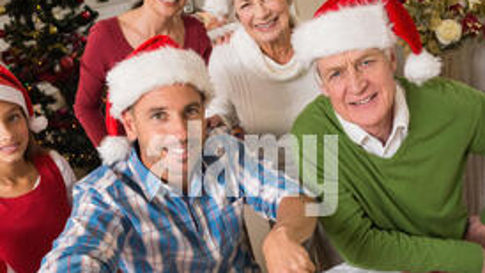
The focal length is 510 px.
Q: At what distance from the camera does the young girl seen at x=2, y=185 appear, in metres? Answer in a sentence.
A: The young girl seen at x=2, y=185 sits 1.292 metres from the camera.
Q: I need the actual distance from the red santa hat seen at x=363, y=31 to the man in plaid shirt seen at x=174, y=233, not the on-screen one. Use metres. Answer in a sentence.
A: The Euclidean distance from the red santa hat seen at x=363, y=31 to the man in plaid shirt seen at x=174, y=233 measures 0.587 metres.
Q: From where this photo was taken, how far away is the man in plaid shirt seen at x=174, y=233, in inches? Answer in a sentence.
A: The man in plaid shirt seen at x=174, y=233 lies at roughly 42.4 inches from the camera.
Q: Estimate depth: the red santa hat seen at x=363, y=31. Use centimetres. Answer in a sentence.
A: Measured from the camera, the red santa hat seen at x=363, y=31 is 109.4 centimetres away.
